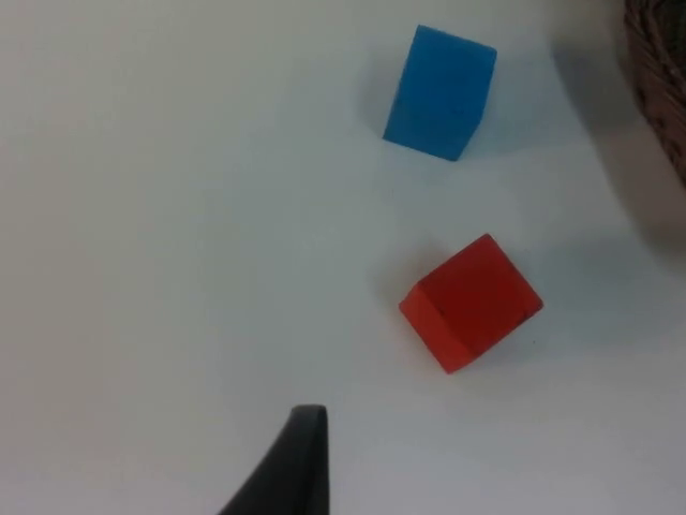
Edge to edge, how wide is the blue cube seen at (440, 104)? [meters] 0.050
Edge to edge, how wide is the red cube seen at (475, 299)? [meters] 0.064
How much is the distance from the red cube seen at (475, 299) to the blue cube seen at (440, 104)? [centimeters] 11.5
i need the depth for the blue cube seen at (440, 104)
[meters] 0.371
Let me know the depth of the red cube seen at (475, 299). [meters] 0.333
